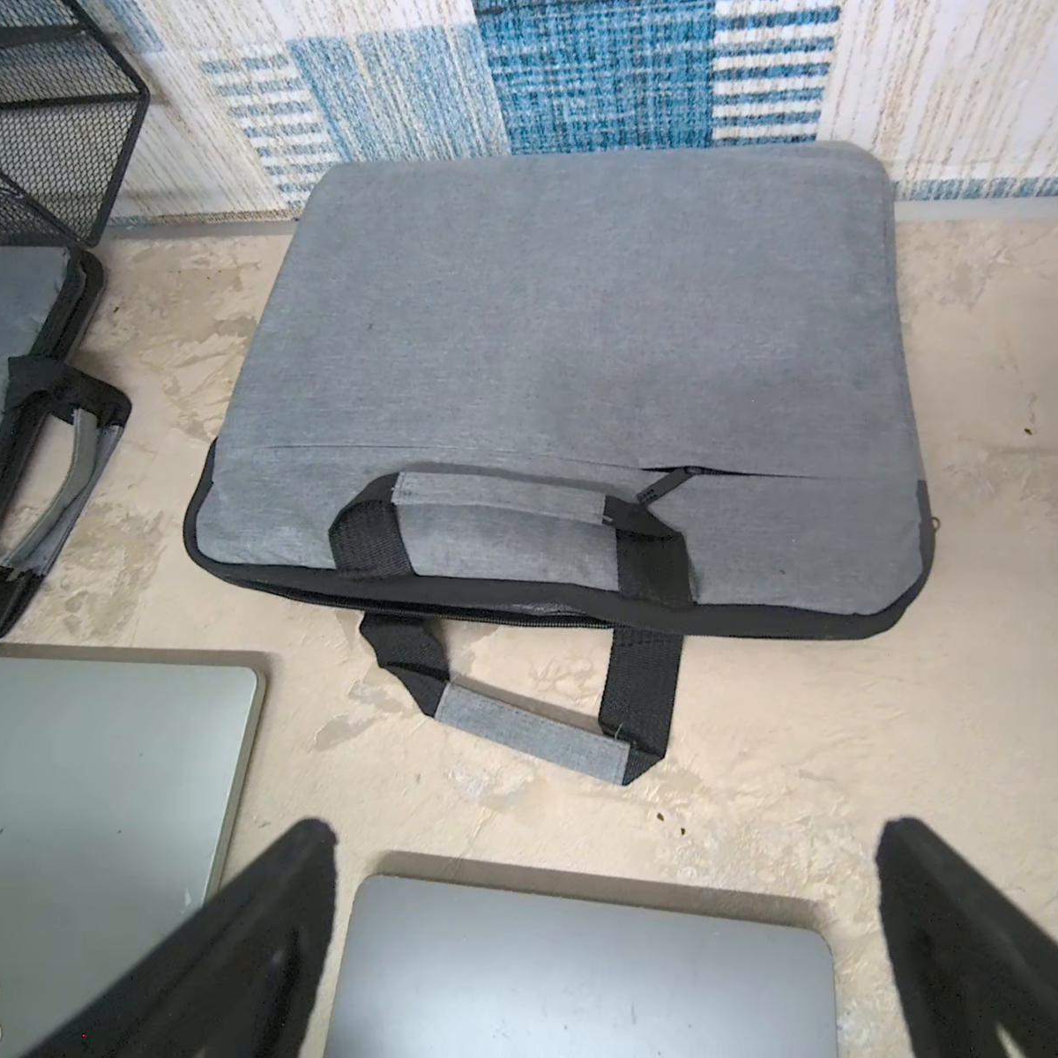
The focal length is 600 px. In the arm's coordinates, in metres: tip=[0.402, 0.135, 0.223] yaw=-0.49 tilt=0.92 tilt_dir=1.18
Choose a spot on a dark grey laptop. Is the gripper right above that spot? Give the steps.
Dark grey laptop: at (576, 972)
Spot straight below the gripper: (665, 843)
Offset right in the image: about -0.041 m
Offset up in the image: about -0.047 m
Image right, in the arm's axes = (cos(yaw), sin(yaw)) = (cos(-0.49), sin(-0.49)) = (0.882, -0.471)
Image up, in the arm's axes = (-sin(yaw), cos(yaw)) = (0.471, 0.882)
Move = offset right * image right + offset up * image up = -0.041 * (0.882, -0.471) + (-0.047) * (0.471, 0.882) = (-0.058, -0.022) m
New position = tip + move = (0.402, 0.135) + (-0.058, -0.022) = (0.344, 0.113) m
Distance to move = sqrt((-0.058)^2 + (-0.022)^2) = 0.062 m
Lined up (within 0.02 m)? 0.062 >= 0.02, so no
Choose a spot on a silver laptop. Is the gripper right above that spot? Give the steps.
Silver laptop: at (45, 778)
Spot straight below the gripper: (665, 843)
Offset right in the image: about -0.334 m
Offset up in the image: about 0.027 m
Image right, in the arm's axes = (cos(yaw), sin(yaw)) = (cos(-0.49), sin(-0.49)) = (0.882, -0.471)
Image up, in the arm's axes = (-sin(yaw), cos(yaw)) = (0.471, 0.882)
Move = offset right * image right + offset up * image up = -0.334 * (0.882, -0.471) + 0.027 * (0.471, 0.882) = (-0.282, 0.181) m
New position = tip + move = (0.402, 0.135) + (-0.282, 0.181) = (0.120, 0.316) m
Distance to move = sqrt((-0.282)^2 + 0.181^2) = 0.335 m
Lined up (within 0.02 m)? 0.335 >= 0.02, so no
